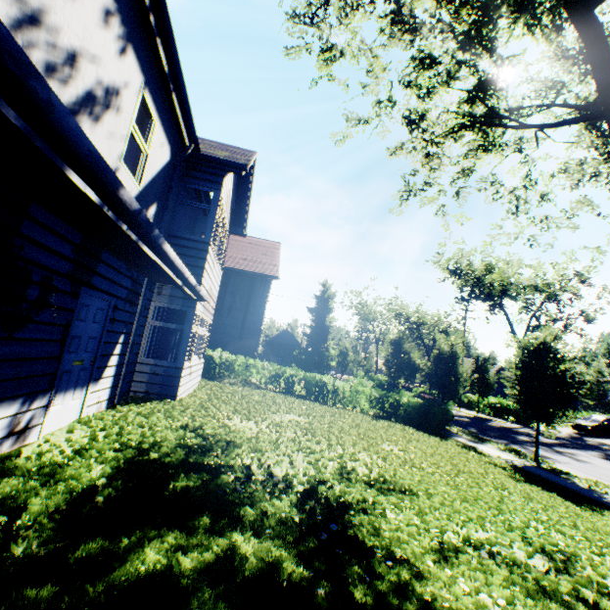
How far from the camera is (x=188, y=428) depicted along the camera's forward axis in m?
5.89

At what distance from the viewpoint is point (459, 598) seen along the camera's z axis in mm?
2952

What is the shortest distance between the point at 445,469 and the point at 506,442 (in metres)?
14.5

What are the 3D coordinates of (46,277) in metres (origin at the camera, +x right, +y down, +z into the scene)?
(-3.32, -0.36, 4.02)

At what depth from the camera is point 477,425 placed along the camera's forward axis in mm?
25257

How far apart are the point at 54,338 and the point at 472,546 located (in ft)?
21.0

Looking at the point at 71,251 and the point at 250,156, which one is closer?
the point at 71,251

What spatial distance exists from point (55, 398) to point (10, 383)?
120 cm

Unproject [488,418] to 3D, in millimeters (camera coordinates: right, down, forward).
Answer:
(18093, 11203, 31063)

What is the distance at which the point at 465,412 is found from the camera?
111 ft

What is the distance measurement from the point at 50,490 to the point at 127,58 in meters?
6.06

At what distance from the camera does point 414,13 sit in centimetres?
1051

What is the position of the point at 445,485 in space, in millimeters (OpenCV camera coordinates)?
(3149, 4021, 7036)

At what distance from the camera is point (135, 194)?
6145 millimetres

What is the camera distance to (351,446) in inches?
325

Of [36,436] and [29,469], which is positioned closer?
[29,469]

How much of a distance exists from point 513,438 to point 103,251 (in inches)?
1026

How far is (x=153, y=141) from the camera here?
647 centimetres

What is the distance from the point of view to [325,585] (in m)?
2.66

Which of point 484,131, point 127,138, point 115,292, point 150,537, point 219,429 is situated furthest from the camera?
point 484,131

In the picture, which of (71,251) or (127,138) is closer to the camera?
(71,251)

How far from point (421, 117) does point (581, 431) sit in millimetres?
31783

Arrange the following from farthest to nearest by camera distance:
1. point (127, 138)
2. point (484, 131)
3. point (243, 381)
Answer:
point (243, 381) > point (484, 131) > point (127, 138)
